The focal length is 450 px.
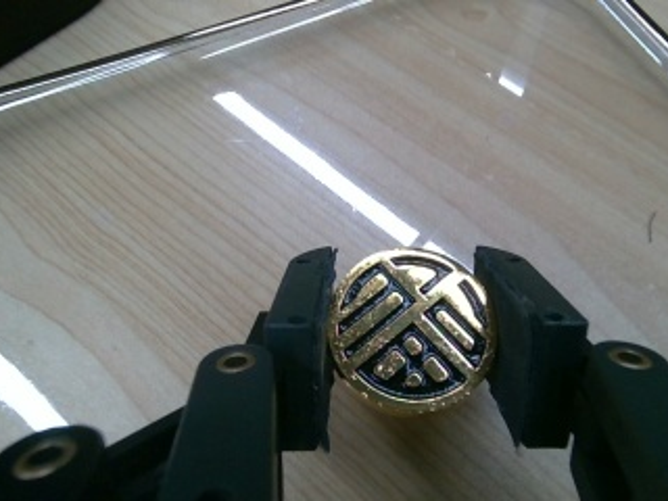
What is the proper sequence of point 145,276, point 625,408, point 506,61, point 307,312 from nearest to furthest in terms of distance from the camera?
point 625,408 < point 307,312 < point 145,276 < point 506,61

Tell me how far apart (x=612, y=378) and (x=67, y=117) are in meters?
0.175

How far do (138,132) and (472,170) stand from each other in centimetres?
11.1

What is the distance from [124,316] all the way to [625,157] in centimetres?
15.9

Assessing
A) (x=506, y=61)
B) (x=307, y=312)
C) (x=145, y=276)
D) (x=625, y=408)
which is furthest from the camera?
(x=506, y=61)

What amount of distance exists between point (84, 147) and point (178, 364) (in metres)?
0.083

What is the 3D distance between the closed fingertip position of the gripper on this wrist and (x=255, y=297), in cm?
4.1

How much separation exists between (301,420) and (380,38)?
143 millimetres

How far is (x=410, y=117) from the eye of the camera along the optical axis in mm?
151

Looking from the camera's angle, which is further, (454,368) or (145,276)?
(145,276)

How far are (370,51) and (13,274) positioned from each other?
0.135 metres

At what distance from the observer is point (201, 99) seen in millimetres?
160

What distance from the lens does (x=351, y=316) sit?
8.8cm

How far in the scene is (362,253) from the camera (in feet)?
0.429

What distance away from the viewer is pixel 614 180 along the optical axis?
0.446 feet

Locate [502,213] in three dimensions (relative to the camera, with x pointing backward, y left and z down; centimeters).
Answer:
(-13.3, -5.1, -1.1)

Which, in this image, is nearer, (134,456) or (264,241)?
(134,456)

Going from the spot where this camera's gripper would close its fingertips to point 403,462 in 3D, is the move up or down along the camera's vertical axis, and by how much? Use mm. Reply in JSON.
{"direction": "down", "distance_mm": 42}

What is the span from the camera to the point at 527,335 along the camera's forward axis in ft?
0.234

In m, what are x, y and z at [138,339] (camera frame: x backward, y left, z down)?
(-0.125, 0.052, 0.024)

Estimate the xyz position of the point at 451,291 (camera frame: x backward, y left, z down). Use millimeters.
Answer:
(-87, -23, 8)

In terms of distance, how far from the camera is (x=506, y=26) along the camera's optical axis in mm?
166

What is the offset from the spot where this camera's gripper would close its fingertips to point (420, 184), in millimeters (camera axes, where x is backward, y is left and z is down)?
(-28, -11, -29)

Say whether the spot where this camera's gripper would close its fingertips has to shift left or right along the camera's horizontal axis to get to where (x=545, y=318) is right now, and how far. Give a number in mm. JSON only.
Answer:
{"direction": "right", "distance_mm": 17}

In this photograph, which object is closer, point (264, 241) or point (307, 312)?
point (307, 312)

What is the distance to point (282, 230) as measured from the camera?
0.136m

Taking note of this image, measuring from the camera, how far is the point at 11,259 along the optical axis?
0.138m
